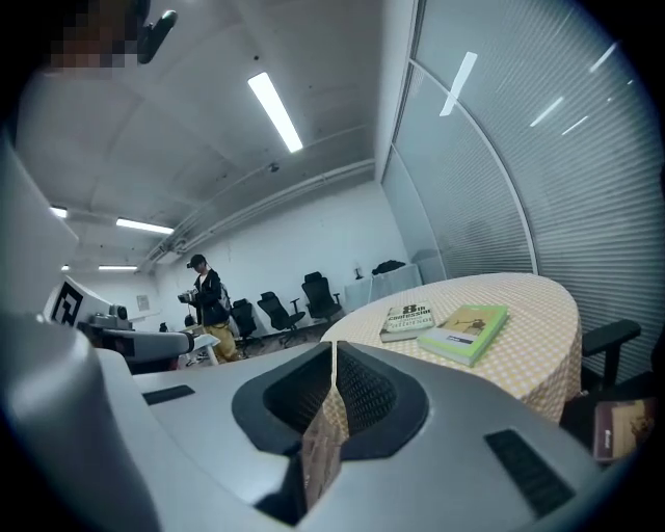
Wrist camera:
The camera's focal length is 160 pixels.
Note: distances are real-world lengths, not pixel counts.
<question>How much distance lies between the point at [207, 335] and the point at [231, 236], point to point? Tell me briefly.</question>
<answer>About 2.85 m.</answer>
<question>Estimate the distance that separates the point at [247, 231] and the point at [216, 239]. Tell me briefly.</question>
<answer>Around 1.09 m, point to point.</answer>
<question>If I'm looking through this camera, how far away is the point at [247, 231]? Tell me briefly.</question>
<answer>About 3.45 m from the camera.</answer>
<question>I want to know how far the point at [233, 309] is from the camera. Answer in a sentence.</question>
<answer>That's 3.24 m.</answer>
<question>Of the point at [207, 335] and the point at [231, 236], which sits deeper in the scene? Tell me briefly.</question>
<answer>the point at [231, 236]</answer>
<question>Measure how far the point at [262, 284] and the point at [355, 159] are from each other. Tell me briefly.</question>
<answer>Looks like 3.40 m.</answer>
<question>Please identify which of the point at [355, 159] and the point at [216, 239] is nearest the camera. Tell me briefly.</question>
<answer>Going with the point at [355, 159].</answer>
